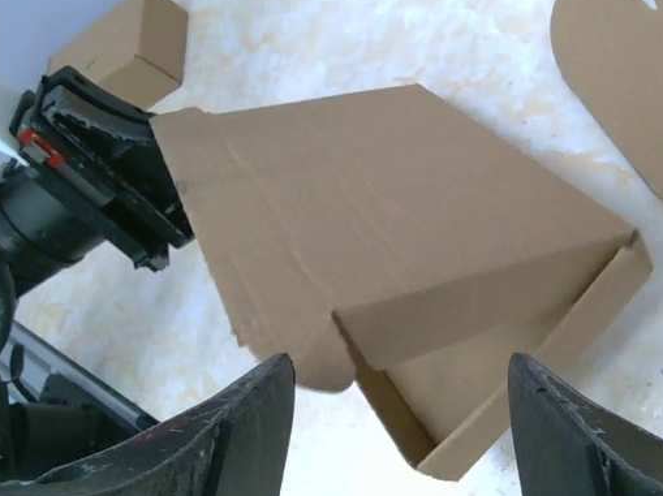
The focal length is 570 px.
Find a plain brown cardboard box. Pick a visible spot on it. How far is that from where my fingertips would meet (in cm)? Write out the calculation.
Where the fingertips would meet: at (400, 364), depth ≈ 14.9 cm
Plain brown cardboard box: at (413, 259), depth ≈ 19.9 cm
Ahead = object depth - fingertip depth = 19.9 - 14.9 = 5.0 cm
Right of the fingertips ≈ 0.3 cm
Down from the fingertips ≈ -3.0 cm
Distance = √(ahead² + right² + down²) = √(5.0² + 0.3² + (-3.0)²) = 5.8 cm
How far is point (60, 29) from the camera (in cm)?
64.6
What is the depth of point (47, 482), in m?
0.068
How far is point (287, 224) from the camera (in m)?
0.214
